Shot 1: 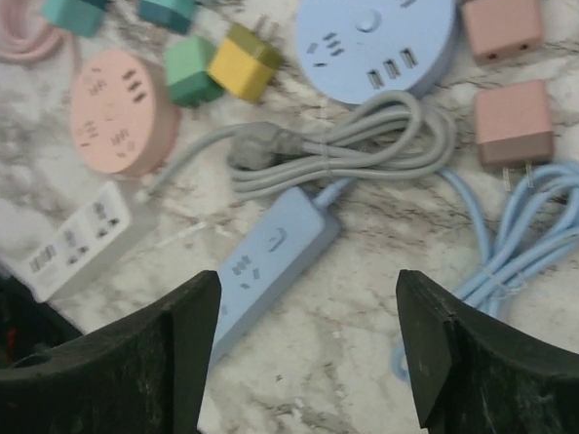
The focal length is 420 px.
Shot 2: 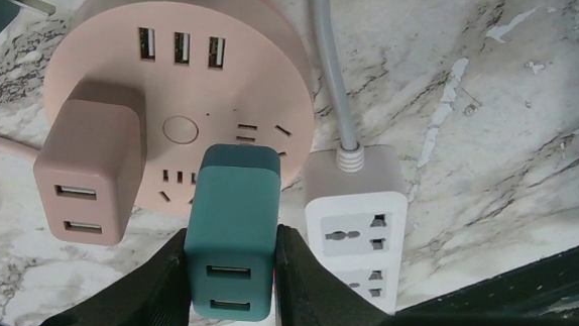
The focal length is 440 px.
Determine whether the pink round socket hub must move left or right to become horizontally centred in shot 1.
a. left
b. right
b
